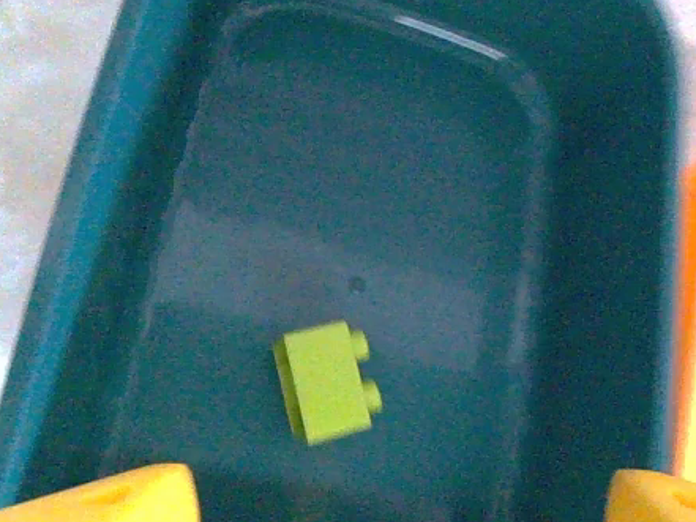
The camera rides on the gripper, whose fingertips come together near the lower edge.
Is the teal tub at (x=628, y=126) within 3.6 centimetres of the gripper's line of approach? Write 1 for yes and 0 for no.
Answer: 0
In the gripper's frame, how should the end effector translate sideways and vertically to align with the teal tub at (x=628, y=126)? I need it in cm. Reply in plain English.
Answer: In the end effector's frame, pointing the fingers straight at the teal tub at (x=628, y=126) calls for a shift of 7.8 centimetres to the right and 2.4 centimetres up.
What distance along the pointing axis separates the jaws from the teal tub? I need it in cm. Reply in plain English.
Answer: Measured along the approach axis, the fingertips are short of the teal tub by 14.4 centimetres.
